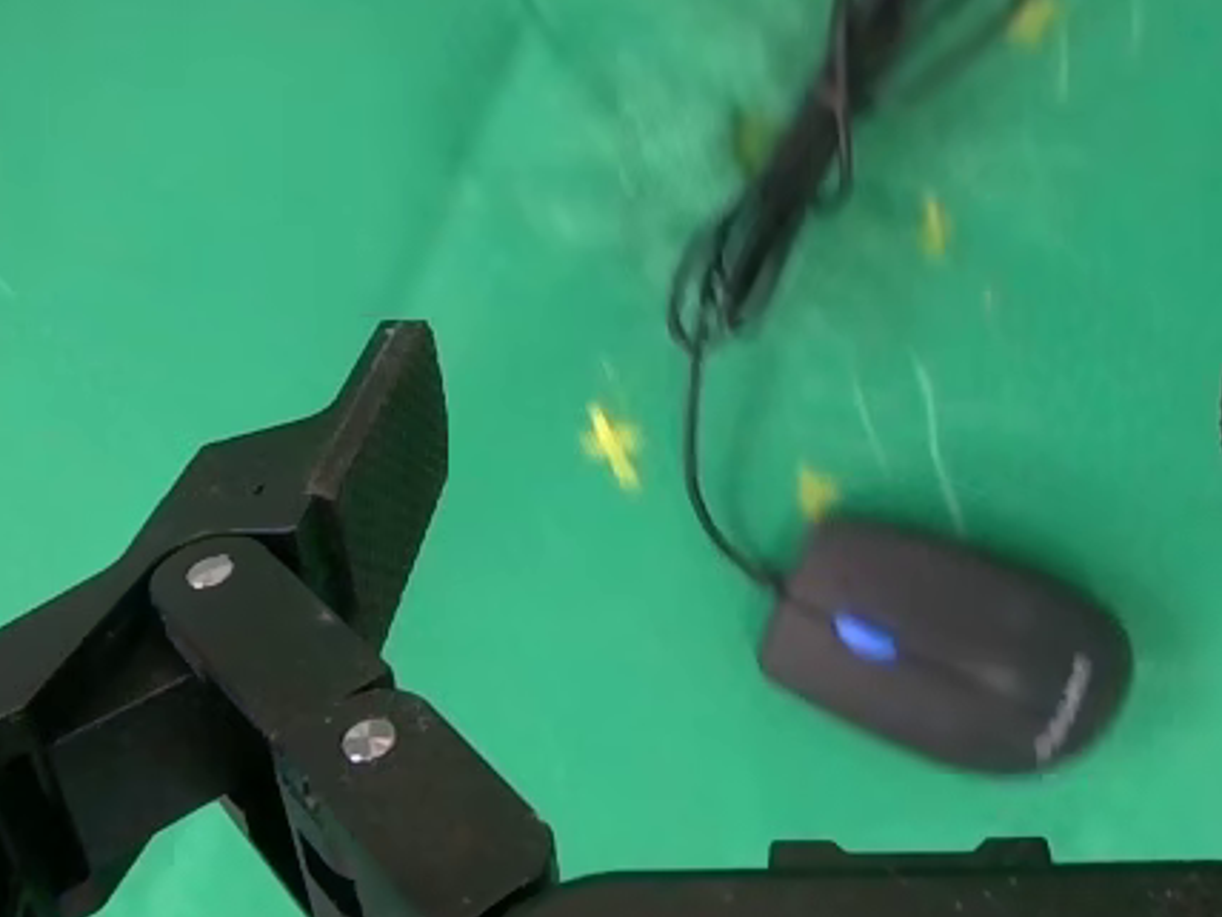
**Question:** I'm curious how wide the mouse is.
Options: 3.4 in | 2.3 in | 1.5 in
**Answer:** 2.3 in

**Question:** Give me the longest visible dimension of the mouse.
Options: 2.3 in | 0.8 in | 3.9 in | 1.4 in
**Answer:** 3.9 in

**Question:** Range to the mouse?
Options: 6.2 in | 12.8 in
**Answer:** 12.8 in

